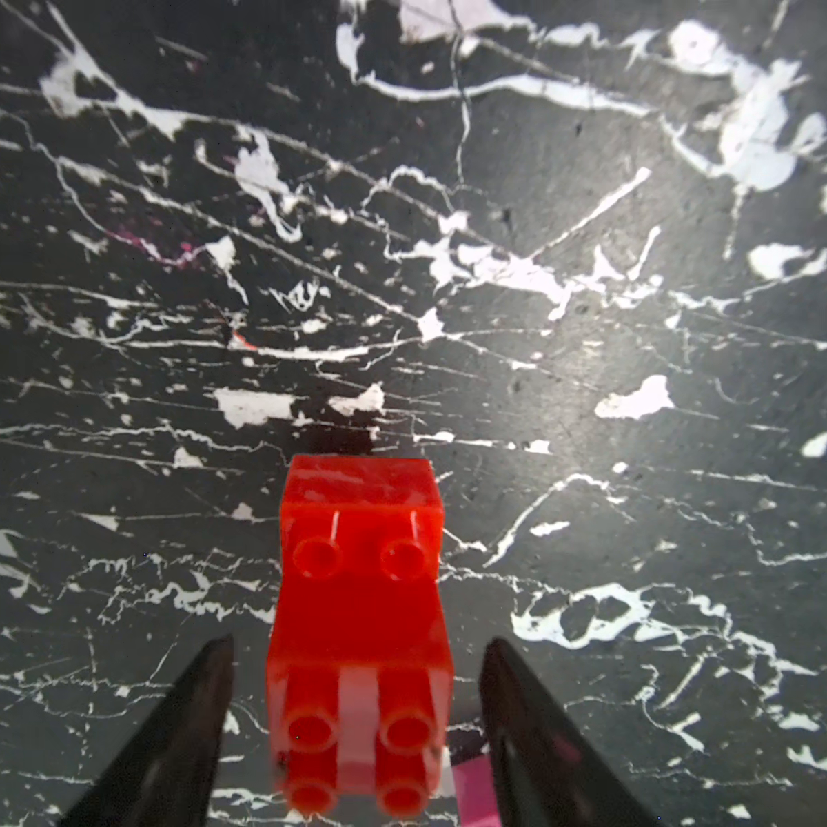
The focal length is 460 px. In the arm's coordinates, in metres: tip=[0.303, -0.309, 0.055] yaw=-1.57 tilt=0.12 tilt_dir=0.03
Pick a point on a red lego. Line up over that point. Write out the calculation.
Red lego: at (359, 667)
Going straight down, the gripper lands at: (360, 666)
Error right in the image ~ -0.001 m
Error up in the image ~ 0.015 m
Image right, in the arm's axes = (cos(yaw), sin(yaw)) = (cos(-1.57), sin(-1.57)) = (0.001, -1.000)
Image up, in the arm's axes = (-sin(yaw), cos(yaw)) = (1.000, 0.001)
Move = error right * image right + error up * image up = -0.001 * (0.001, -1.000) + 0.015 * (1.000, 0.001) = (0.015, 0.001) m
Goal = tip + move = (0.303, -0.309) + (0.015, 0.001) = (0.318, -0.308) m
Distance to move = sqrt(0.015**2 + 0.001**2) = 0.015 m
Lined up already (within 0.02 m)? 0.015 < 0.02, so yes
